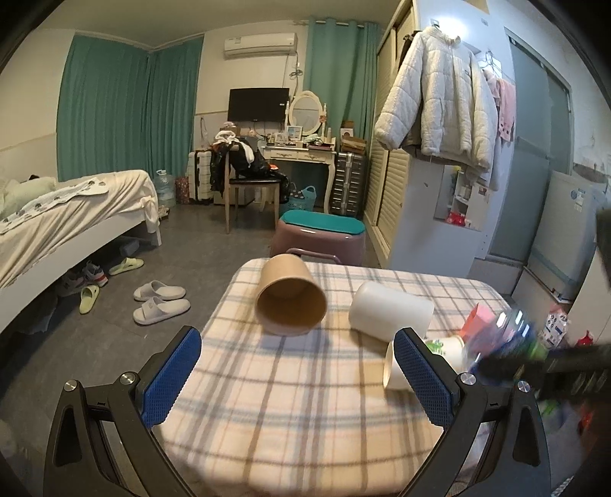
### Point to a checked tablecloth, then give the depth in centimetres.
(290, 401), 20.9cm

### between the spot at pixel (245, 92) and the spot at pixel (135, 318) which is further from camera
The spot at pixel (245, 92), it's more distant.

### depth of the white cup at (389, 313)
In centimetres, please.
27.7cm, roughly.

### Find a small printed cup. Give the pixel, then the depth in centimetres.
(450, 353), 19.5cm

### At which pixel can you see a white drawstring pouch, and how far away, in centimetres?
This image doesn't seem to have a white drawstring pouch in it.

